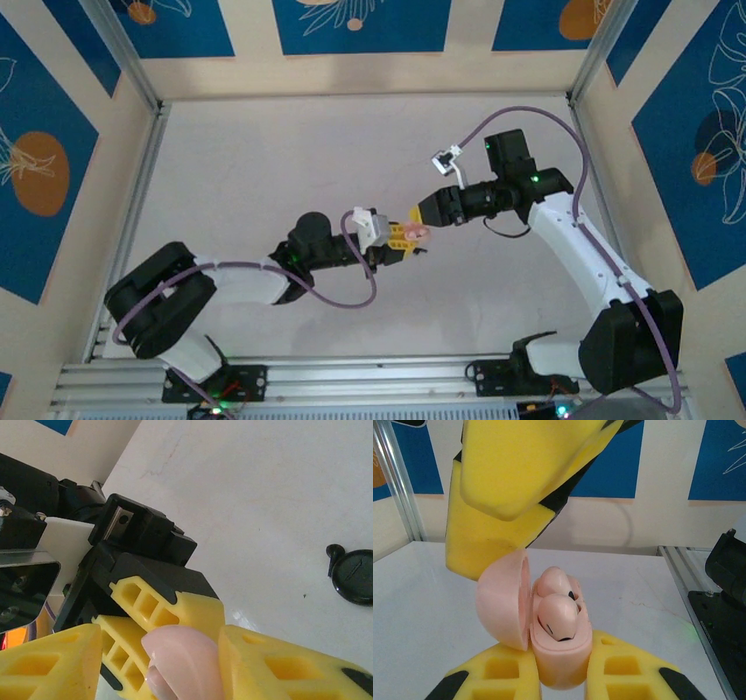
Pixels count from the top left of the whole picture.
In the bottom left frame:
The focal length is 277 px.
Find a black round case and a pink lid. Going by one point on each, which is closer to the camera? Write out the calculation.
Black round case: pixel (361, 577), depth ≈ 23.2 cm
Pink lid: pixel (191, 661), depth ≈ 9.1 cm
Depths: 9.1 < 23.2
Closer to the camera: pink lid
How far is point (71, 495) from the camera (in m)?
0.227
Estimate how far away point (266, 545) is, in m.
0.330
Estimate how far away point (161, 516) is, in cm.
16.9
